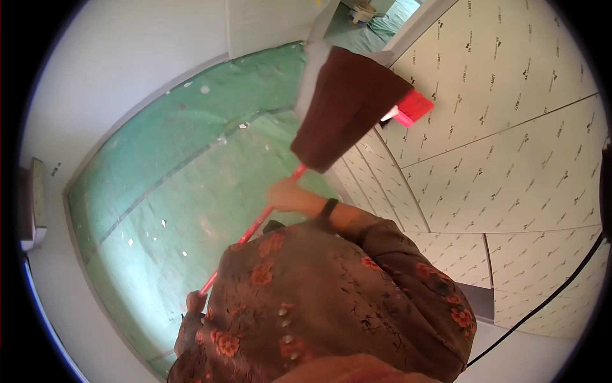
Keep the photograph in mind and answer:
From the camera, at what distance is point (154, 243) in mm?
1090

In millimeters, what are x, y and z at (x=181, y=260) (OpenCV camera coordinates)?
(-998, 490, 1146)

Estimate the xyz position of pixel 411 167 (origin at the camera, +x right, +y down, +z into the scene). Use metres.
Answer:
(0.414, -0.119, 0.781)

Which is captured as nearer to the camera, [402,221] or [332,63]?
[332,63]

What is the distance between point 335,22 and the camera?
1506mm

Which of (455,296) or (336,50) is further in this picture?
(336,50)

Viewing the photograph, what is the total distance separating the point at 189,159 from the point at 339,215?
4.285ft

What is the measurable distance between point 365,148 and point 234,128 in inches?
38.07

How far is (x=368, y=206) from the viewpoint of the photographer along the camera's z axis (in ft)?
4.169

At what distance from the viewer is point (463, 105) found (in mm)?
423

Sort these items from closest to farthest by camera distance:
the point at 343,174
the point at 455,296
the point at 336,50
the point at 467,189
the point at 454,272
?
the point at 455,296
the point at 336,50
the point at 467,189
the point at 454,272
the point at 343,174

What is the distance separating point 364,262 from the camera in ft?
0.776

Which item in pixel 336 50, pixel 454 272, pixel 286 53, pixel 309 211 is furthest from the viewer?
pixel 286 53

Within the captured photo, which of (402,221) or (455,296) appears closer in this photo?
(455,296)

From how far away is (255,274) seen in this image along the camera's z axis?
0.260 m

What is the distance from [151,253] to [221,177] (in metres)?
0.869

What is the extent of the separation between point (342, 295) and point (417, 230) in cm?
91.2

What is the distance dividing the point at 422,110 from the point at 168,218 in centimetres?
159.5

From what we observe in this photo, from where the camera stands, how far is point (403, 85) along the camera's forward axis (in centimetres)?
44.4

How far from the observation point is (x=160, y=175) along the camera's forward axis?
45.56 inches

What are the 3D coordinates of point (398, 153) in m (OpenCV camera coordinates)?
(0.363, -0.180, 0.804)

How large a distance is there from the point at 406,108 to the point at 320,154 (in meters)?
0.271

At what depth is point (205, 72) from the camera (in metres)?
1.269
